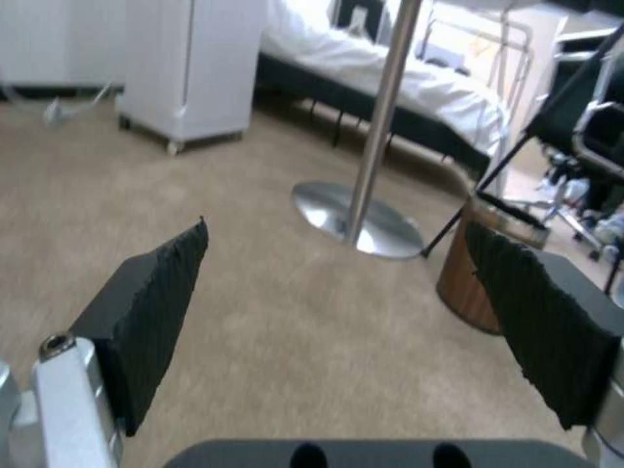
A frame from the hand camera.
Between the point at (x=298, y=338) and the point at (x=83, y=73), what's closest to the camera?
a: the point at (x=298, y=338) b: the point at (x=83, y=73)
a: the point at (x=298, y=338)
Is it the case that the point at (x=352, y=409) lies farther from the camera than the point at (x=515, y=223)?
a: Yes b: No
b: No
Which lies at the greater depth: the point at (x=62, y=22) or the point at (x=429, y=168)?
a: the point at (x=429, y=168) b: the point at (x=62, y=22)
a: the point at (x=429, y=168)
How far off is the point at (x=610, y=235) from whoever took this picture?
a: 224 cm b: 427 cm
a: 224 cm
How far do you reckon the point at (x=83, y=73) is from the point at (x=429, y=168)?
a: 239 cm b: 510 cm c: 349 cm
a: 239 cm
